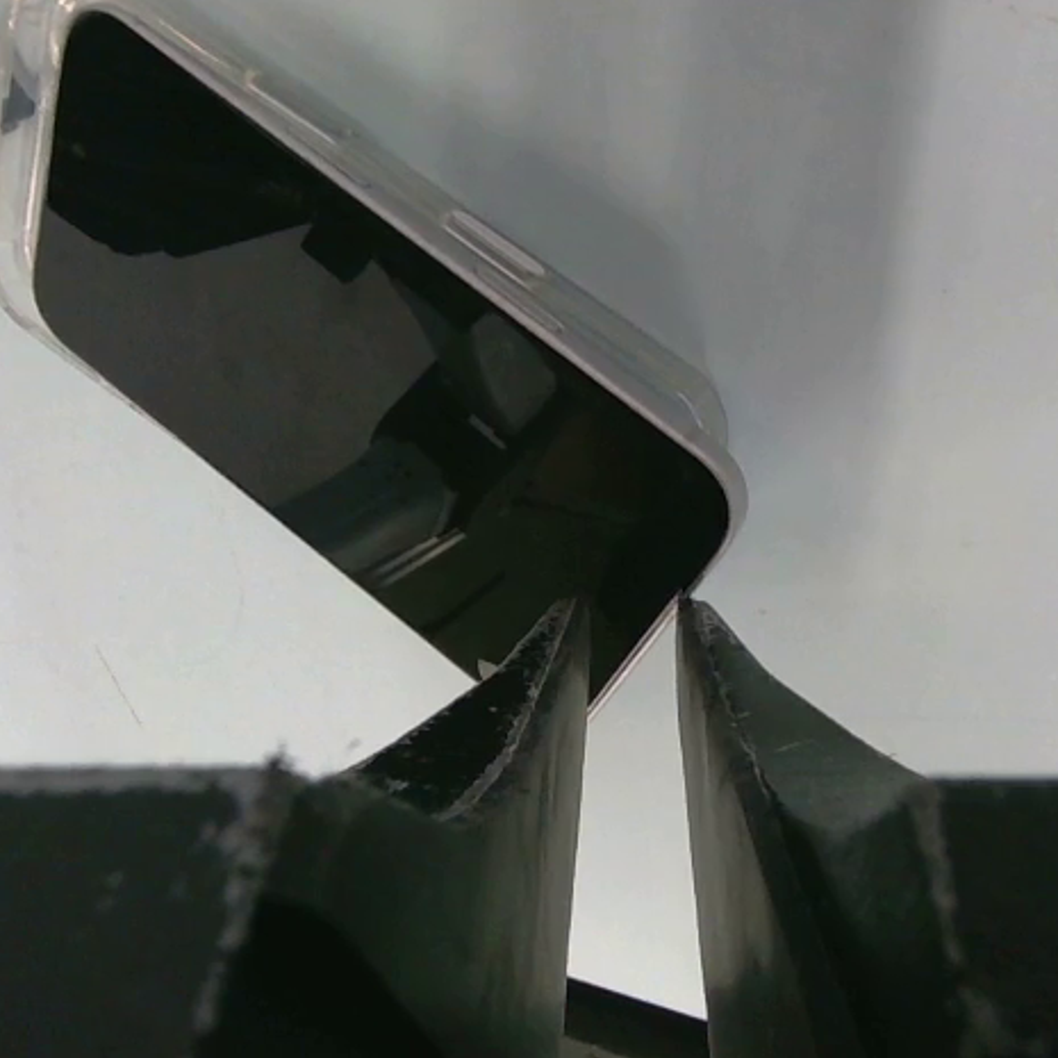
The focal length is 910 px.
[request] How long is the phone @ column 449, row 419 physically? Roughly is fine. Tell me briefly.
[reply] Best guess, 15 cm.
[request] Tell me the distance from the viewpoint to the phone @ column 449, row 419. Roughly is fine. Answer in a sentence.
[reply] Its depth is about 16 cm.
